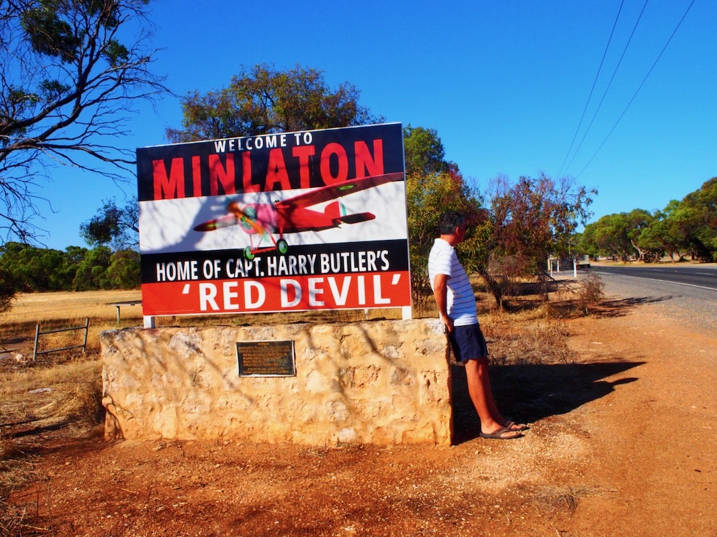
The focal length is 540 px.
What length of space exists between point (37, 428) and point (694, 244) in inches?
2466

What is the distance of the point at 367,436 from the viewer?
15.0 ft

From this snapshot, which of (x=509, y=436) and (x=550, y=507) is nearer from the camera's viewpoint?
(x=550, y=507)

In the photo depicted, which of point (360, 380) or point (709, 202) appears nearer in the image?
point (360, 380)

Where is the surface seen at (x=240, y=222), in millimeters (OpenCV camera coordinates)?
(-1103, -434, 5090)

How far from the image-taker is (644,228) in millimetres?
68500

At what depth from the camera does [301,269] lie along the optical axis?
16.3 feet

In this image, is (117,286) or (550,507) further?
(117,286)

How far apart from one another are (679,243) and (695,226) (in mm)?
3269

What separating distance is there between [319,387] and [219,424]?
1.00 metres

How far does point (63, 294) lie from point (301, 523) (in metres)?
59.1

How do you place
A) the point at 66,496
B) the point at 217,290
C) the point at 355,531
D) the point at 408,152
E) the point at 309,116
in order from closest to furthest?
the point at 355,531
the point at 66,496
the point at 217,290
the point at 309,116
the point at 408,152

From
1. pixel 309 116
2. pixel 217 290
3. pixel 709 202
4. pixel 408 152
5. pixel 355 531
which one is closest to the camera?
pixel 355 531

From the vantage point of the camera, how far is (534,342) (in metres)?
8.57

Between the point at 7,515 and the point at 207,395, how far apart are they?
171 cm

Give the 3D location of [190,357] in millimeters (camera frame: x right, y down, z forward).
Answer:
(-1523, 812, 4941)

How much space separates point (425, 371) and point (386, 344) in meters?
0.39

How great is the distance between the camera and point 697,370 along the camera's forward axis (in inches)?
255

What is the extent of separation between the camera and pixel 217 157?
16.9 ft

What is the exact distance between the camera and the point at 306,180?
499 cm

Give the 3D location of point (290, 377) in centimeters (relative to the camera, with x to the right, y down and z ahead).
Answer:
(-59, 95, 473)

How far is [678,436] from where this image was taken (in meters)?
4.35

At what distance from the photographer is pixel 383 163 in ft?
16.0
